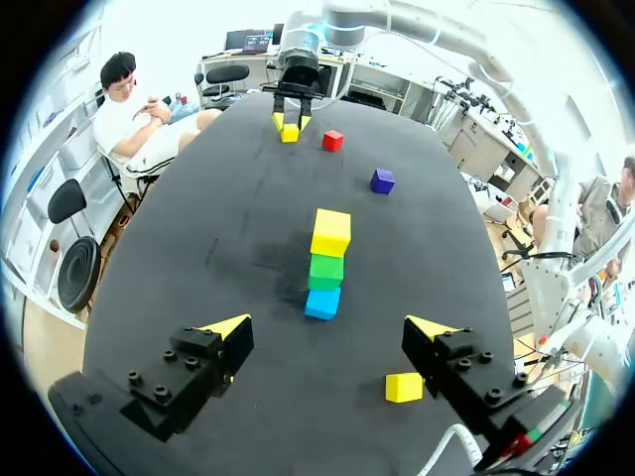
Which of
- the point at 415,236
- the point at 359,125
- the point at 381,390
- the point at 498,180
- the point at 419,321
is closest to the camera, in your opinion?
the point at 419,321

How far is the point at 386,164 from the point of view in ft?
1.34

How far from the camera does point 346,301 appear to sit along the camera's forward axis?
23.6 centimetres

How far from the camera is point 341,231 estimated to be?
0.18 m

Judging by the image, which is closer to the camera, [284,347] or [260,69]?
[284,347]

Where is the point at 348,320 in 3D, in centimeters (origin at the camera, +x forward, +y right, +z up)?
(22.4, 2.4, -8.8)

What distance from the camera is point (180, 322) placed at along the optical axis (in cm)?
18.2

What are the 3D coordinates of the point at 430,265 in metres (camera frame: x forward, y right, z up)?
(0.286, 0.155, -0.034)

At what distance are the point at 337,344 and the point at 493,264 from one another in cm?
34.3

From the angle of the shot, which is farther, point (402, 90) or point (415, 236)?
point (402, 90)

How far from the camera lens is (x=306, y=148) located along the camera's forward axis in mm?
389

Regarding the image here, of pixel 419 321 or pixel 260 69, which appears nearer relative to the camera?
pixel 419 321

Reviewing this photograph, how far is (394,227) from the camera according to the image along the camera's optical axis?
312mm

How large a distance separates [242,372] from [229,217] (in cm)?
20.1

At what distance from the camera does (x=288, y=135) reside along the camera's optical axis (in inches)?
14.97

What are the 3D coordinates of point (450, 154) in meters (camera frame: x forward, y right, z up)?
(1.769, 1.298, 0.928)

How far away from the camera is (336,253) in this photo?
189 mm

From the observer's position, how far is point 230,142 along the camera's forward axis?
0.37m

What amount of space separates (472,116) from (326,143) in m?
1.91

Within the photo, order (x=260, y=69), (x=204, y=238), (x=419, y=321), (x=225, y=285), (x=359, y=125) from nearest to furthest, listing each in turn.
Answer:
(x=419, y=321)
(x=225, y=285)
(x=204, y=238)
(x=359, y=125)
(x=260, y=69)

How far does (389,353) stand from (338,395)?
0.07 metres

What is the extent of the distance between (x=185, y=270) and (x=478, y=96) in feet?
7.73

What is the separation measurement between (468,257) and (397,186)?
188 mm
